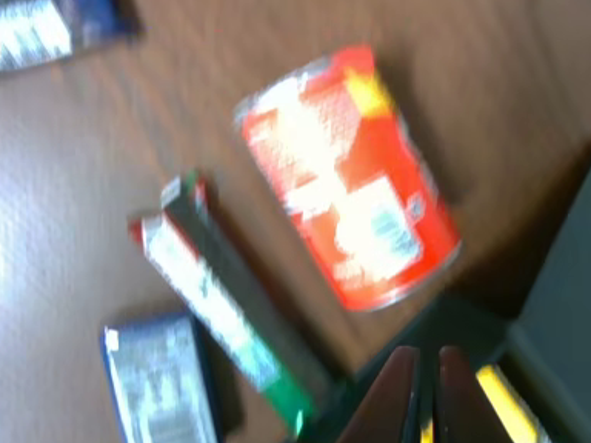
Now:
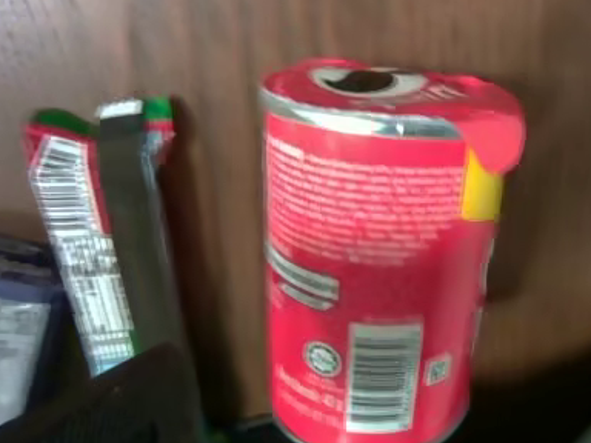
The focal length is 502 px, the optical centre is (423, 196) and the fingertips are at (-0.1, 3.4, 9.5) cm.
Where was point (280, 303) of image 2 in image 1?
[309, 230]
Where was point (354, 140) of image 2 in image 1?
[287, 103]
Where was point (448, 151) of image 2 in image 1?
[334, 76]
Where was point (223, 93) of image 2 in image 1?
[220, 156]
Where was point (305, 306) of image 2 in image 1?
[320, 213]
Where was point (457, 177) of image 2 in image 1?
[347, 89]
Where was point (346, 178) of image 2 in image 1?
[295, 127]
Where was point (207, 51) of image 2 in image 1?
[198, 141]
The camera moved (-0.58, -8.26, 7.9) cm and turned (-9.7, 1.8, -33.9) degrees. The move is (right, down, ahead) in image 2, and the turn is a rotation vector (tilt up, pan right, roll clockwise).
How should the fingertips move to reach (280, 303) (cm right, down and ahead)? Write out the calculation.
In image 1: (309, 230)
Lens distortion: small
Without the rotation = (309, 230) rotated by (9.7, -1.8, 33.9) degrees = (317, 74)
Disparity in y = 74 - 303 = -229 px
Pixels from centre = 74 - 196 = -122 px
Depth = (focal length * move down - pixels from centre * move ahead) / disparity = (502 * (-8.26) - (-122) * 7.9) / (-229) = (-4146.52 - (-963.8)) / (-229) = -3182.72 / (-229) = 13.9 cm
Right of the camera = (x - centre x) * depth / focal length = (280 - 423) * 13.9 / 502 = -4.0 cm
Down from the camera = (y - centre y) * depth / focal length = (303 - 196) * 13.9 / 502 = 3.0 cm
From the fingertips = (right, down, depth) - fingertips = (-4.0, 3.0, 13.9) - (-0.1, 3.4, 9.5) = (-3.9, -0.4, 4.4) cm
Between the fingers? no
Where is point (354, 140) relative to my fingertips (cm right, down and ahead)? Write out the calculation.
In image 1: (287, 103)
Lens distortion: small
Without the rotation = (287, 103) rotated by (9.7, -1.8, 33.9) degrees = (368, -55)
Disparity in y = -55 - 140 = -195 px
Pixels from centre = -55 - 196 = -251 px
Depth = (focal length * move down - pixels from centre * move ahead) / disparity = (502 * (-8.26) - (-251) * 7.9) / (-195) = (-4146.52 - (-1982.9)) / (-195) = -2163.62 / (-195) = 11.1 cm
Right of the camera = (x - centre x) * depth / focal length = (354 - 423) * 11.1 / 502 = -1.5 cm
Down from the camera = (y - centre y) * depth / focal length = (140 - 196) * 11.1 / 502 = -1.2 cm
From the fingertips = (right, down, depth) - fingertips = (-1.5, -1.2, 11.1) - (-0.1, 3.4, 9.5) = (-1.4, -4.6, 1.6) cm
Between the fingers? no
